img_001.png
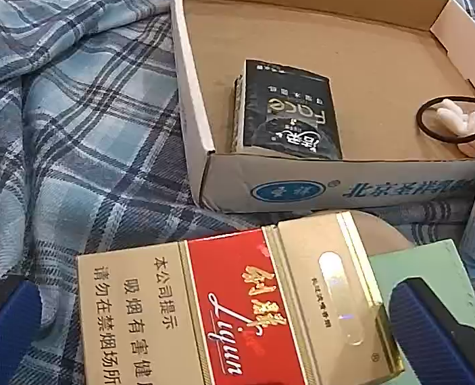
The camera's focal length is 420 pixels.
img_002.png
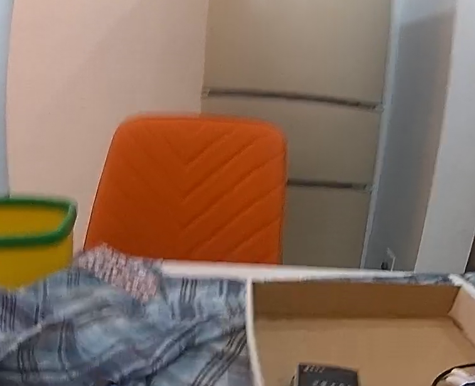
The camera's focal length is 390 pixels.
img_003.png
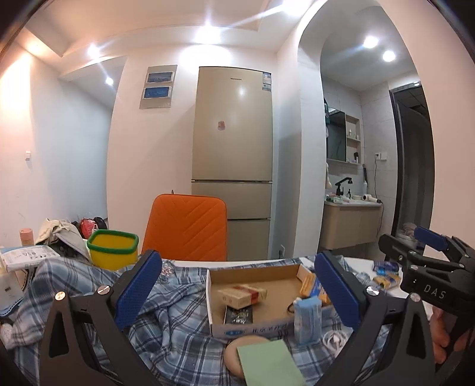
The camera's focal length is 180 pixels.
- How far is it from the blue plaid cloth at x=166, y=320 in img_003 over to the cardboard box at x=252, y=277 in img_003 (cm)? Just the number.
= 24
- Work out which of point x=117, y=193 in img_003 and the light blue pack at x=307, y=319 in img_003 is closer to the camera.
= light blue pack at x=307, y=319 in img_003
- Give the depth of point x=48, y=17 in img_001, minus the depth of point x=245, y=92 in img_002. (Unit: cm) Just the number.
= -82
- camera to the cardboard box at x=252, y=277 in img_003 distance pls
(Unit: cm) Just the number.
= 42
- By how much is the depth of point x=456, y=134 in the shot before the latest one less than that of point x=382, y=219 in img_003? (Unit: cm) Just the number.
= 41
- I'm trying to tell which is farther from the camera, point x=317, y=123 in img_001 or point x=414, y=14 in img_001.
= point x=414, y=14 in img_001
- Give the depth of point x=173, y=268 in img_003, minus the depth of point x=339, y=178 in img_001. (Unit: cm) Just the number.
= 29
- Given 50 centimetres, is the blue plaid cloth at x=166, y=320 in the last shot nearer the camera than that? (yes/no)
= yes
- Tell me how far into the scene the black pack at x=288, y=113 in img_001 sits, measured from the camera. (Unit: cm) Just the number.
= 19
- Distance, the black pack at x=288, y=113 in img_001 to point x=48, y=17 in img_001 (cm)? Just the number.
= 16
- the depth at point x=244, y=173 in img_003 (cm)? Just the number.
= 114
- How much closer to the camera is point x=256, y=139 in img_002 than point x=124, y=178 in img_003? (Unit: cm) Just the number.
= 83
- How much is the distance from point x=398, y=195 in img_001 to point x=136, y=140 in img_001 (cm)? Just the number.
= 13
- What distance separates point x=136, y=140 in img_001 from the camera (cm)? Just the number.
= 19
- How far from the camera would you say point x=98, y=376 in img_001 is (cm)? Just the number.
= 10
